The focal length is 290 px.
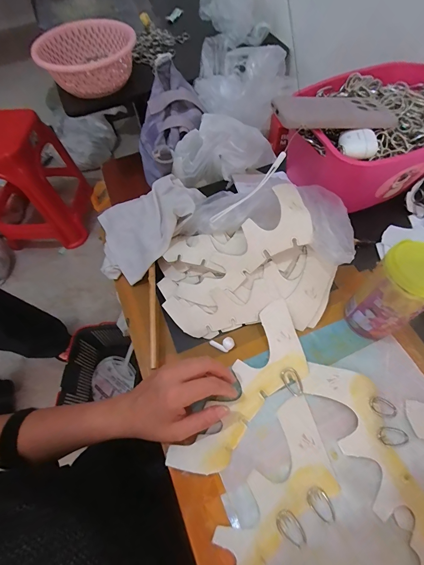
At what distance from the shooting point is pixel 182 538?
32.3cm

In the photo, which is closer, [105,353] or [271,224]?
[271,224]

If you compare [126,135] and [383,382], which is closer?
[383,382]

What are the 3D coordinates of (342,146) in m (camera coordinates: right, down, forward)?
(0.175, -0.183, 0.392)

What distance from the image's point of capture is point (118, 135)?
5.794ft

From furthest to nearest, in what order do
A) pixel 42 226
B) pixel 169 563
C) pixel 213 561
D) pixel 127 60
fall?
pixel 42 226, pixel 127 60, pixel 169 563, pixel 213 561

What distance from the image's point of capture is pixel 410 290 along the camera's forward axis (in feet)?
0.915

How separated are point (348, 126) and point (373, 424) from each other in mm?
377

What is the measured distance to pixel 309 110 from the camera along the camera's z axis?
1.275 feet

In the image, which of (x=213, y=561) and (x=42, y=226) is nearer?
(x=213, y=561)

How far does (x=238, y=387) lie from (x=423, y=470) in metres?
0.208

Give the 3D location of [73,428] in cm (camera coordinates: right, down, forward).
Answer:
(-15.5, 16.4, 32.6)

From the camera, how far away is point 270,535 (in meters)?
0.289

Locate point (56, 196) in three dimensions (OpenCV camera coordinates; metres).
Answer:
(-0.699, -0.386, 1.314)

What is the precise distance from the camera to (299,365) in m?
0.364

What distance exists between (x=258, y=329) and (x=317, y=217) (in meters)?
0.166

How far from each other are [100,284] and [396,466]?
1.305 meters

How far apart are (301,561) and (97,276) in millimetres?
1295

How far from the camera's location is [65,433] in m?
0.326

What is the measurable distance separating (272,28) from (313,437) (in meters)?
0.988

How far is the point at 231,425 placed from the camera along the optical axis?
33.9cm

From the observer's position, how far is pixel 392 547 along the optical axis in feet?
0.914

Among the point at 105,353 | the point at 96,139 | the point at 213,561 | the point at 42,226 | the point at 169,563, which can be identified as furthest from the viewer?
the point at 96,139
